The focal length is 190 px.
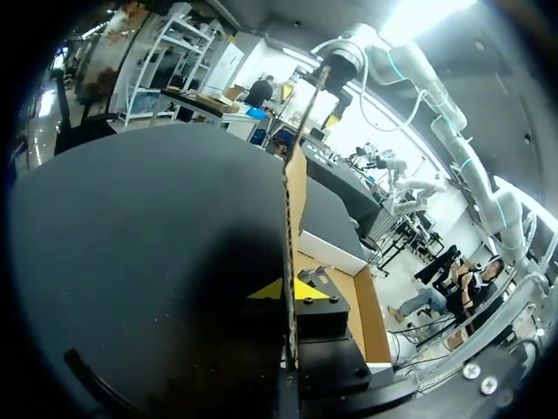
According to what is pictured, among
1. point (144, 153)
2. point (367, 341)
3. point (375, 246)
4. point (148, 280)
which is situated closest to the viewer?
point (148, 280)

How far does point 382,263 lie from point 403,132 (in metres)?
3.562

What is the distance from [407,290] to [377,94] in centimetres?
413.4

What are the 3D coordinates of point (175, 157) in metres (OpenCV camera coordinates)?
(-0.244, -0.128, 0.335)

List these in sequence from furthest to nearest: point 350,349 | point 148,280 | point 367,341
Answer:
point 367,341
point 148,280
point 350,349

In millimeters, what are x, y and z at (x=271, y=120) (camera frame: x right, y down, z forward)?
(-348, -2168, 3748)

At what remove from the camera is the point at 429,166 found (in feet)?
12.333

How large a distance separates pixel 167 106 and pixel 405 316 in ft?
14.526

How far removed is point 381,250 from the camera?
1.791m

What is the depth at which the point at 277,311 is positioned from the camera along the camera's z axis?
75 millimetres

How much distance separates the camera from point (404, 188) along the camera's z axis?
1262mm

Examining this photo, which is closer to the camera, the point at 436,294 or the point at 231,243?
the point at 231,243

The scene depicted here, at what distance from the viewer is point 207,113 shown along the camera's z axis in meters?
1.107

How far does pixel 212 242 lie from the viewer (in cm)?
22.9

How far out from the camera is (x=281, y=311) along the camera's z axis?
0.246 ft

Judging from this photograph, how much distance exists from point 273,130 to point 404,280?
3.951 metres

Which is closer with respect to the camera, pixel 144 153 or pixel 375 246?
pixel 144 153

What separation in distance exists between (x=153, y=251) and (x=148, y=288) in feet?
0.156

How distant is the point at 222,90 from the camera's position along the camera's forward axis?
10.539 ft

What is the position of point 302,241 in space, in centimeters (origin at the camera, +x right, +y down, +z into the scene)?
(2.5, 4.2, 30.4)

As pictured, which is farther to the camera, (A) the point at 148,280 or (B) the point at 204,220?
(B) the point at 204,220

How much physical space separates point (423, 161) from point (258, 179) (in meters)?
1.988

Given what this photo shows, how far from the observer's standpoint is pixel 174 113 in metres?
2.467
